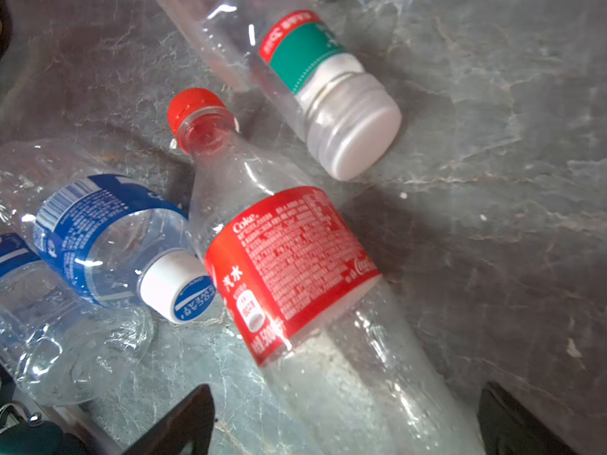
Operator: whats the distance to the red-labelled bottle near 267,269 from the gripper fingers
Measure in m. Format: JSON
Robot: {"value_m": 0.048}
Operator: whats the distance to the white-capped bottle near 102,229 from the gripper fingers
Measure in m. Format: JSON
Robot: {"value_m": 0.134}
